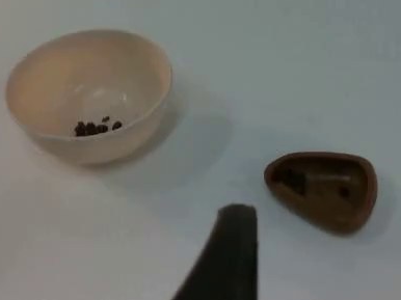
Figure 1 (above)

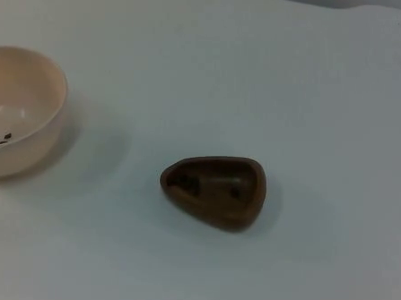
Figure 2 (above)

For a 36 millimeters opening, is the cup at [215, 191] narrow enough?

No.

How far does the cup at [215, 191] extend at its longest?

90 millimeters.

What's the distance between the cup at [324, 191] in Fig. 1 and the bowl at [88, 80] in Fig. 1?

255 millimeters.

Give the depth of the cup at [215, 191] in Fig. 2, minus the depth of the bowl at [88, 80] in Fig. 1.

-129 millimeters.

